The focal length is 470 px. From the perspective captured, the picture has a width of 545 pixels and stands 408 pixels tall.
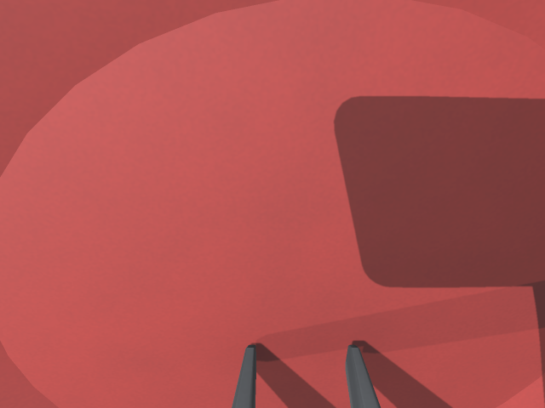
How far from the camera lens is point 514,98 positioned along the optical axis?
0.072 m

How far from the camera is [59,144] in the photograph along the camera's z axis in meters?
0.071

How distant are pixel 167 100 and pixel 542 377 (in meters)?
0.113

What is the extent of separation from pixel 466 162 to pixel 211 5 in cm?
4.8

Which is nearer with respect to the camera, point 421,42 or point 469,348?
point 421,42

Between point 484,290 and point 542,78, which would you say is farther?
point 484,290

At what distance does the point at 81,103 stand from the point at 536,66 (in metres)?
0.067

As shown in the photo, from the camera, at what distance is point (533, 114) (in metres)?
0.074

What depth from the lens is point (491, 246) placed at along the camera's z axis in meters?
0.090

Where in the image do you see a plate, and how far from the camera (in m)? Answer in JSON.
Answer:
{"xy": [272, 201], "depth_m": 0.080}

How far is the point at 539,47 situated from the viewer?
0.068 m

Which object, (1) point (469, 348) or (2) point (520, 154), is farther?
(1) point (469, 348)

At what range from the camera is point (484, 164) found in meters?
0.079

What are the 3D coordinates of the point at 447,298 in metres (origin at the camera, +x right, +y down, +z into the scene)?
(0.037, 0.020, 0.098)

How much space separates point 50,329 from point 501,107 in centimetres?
9.2

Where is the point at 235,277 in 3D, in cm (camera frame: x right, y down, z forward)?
(-0.7, 1.4, 9.0)

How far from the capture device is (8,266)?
8.4 centimetres

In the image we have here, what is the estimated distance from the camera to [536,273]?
9.6cm
